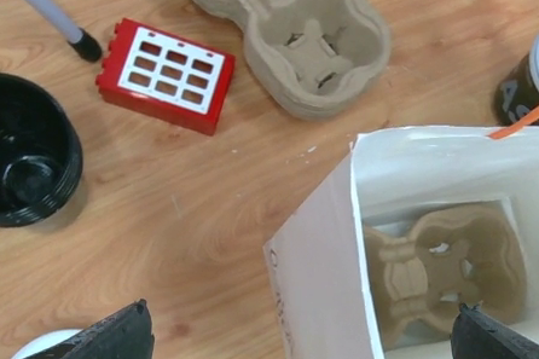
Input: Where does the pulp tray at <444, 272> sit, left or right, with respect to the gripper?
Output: right
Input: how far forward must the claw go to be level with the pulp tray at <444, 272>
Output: 21.0 cm
